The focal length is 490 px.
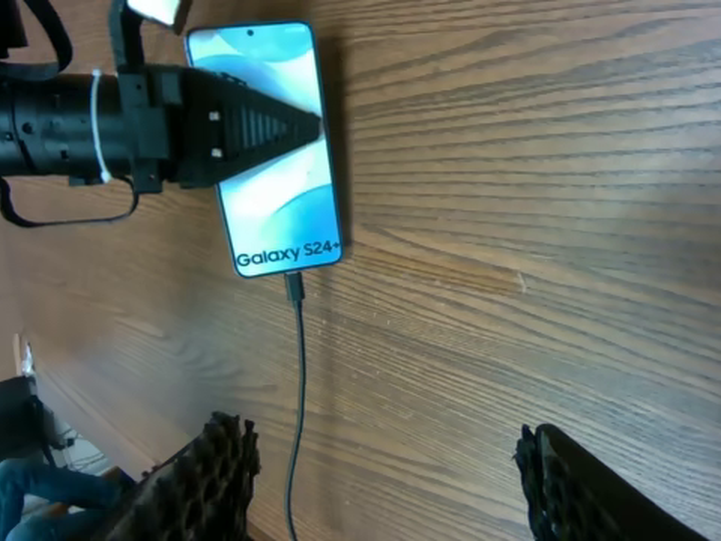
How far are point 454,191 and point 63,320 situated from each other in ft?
2.257

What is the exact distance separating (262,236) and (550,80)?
20.1 cm

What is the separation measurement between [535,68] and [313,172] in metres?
0.149

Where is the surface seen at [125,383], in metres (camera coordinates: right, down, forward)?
(-0.305, 0.148, 0.660)

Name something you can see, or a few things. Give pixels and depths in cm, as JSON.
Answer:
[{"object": "phone", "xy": [275, 179], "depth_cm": 32.0}]

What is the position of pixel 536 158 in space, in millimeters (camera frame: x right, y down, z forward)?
(96, -61, 257)

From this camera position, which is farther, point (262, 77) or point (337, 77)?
point (337, 77)

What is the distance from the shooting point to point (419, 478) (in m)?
0.360

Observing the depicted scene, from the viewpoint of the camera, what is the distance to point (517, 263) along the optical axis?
27.6 centimetres

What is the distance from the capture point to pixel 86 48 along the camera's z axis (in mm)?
543

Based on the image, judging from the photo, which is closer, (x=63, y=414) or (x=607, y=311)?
(x=607, y=311)

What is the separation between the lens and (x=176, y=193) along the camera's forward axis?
48.9cm

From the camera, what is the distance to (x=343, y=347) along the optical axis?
0.383 m

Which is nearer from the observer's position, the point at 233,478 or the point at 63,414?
the point at 233,478

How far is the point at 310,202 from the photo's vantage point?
1.077 feet

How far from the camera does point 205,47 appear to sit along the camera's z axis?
288mm

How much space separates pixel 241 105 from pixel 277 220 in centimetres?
7.8

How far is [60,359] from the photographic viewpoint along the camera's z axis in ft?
2.627
